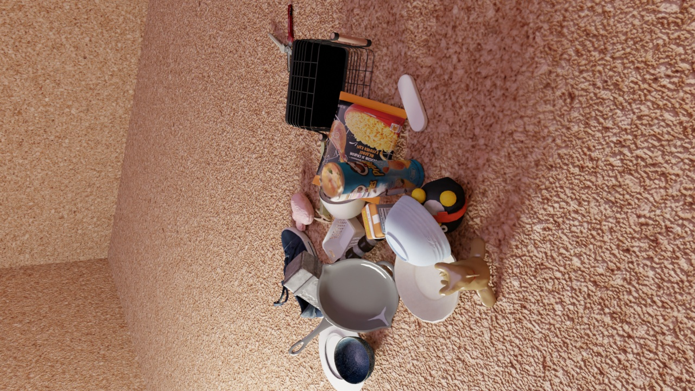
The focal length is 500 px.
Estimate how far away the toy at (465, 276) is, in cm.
92.8
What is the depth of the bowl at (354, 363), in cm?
122.7
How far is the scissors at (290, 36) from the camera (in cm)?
150.3
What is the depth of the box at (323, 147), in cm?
130.0
